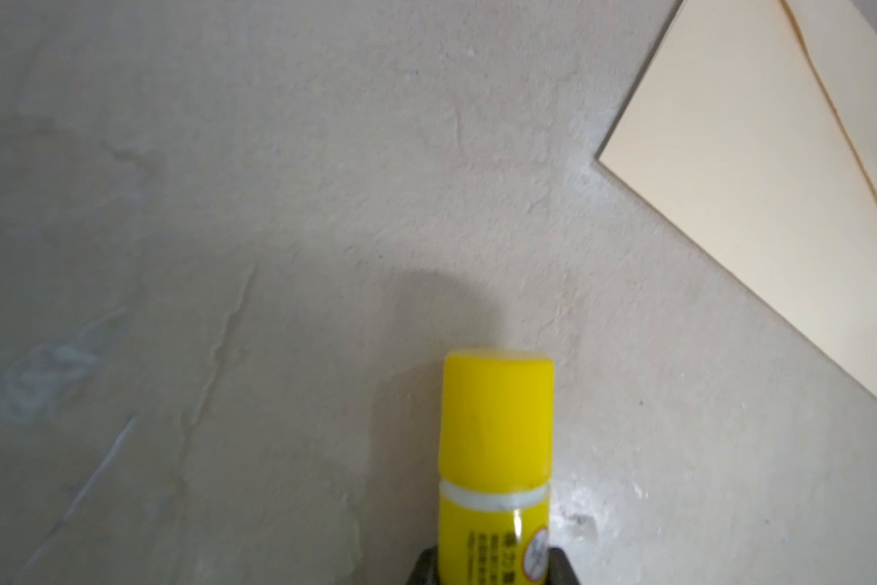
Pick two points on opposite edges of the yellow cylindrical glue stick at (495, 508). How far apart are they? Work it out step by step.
Actual span: about 2.3 cm
Endpoints: (439, 507), (548, 510)
Span in pixels = sqrt((548 - 439)^2 + (510 - 507)^2) = 109 px
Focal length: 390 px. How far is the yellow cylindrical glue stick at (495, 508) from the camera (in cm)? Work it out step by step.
Distance = focal length * actual span / span in pixels = 390 * 2.3 / 109 = 8.2 cm
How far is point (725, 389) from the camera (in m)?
0.132
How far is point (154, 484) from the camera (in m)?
0.088
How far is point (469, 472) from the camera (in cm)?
7.8
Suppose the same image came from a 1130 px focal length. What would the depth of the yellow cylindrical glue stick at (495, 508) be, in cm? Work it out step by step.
Distance = focal length * actual span / span in pixels = 1130 * 2.3 / 109 = 23.8 cm
